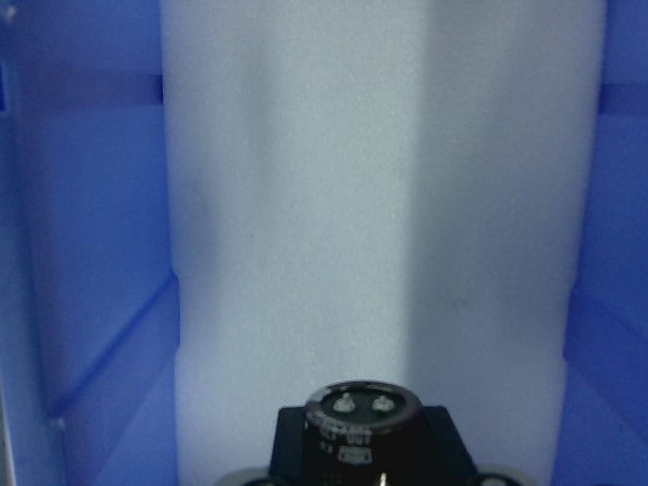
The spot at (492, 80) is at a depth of 239 millimeters.
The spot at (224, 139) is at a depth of 246 millimeters.
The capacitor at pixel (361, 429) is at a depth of 127 millimeters.
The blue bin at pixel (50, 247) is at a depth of 150 millimeters.
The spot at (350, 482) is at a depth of 125 millimeters.
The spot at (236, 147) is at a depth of 247 millimeters.
